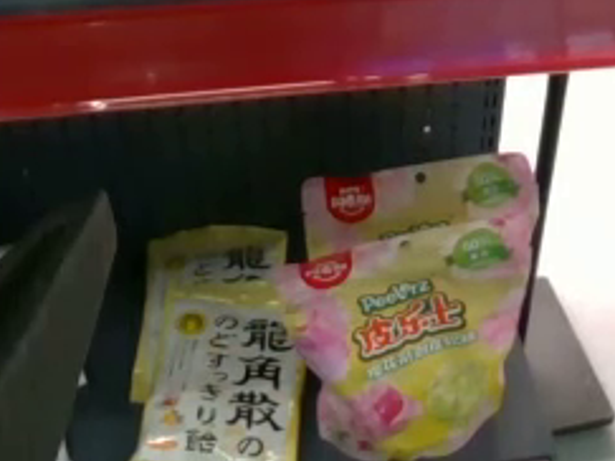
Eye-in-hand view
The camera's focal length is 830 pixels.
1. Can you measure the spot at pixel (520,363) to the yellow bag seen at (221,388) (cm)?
About 26.2 cm, straight-line.
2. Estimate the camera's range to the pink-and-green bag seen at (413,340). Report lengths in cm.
The depth is 59.8 cm.
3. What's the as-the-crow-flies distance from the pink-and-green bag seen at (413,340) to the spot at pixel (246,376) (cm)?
My estimate is 17.0 cm.
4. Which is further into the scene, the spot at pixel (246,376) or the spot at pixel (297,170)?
The farther one is the spot at pixel (297,170).
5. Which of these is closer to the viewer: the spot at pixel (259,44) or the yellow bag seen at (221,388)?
Going with the spot at pixel (259,44).
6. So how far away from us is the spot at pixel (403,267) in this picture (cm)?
It's about 56.8 cm away.
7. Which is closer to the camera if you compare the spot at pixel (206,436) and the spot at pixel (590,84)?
The spot at pixel (206,436) is closer.
